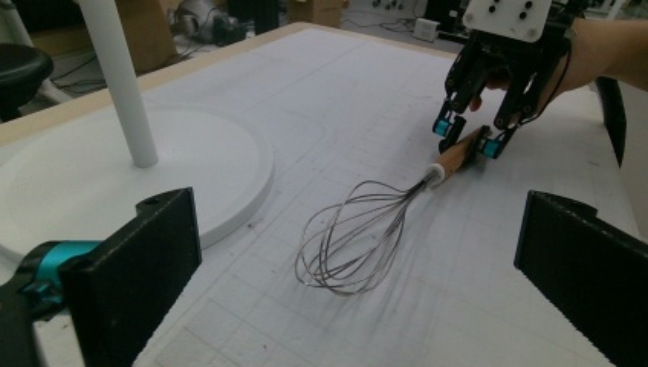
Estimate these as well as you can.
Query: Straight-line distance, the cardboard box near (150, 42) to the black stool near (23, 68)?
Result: Approx. 122.5 cm.
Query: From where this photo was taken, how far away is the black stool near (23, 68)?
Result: Approx. 92.0 cm.
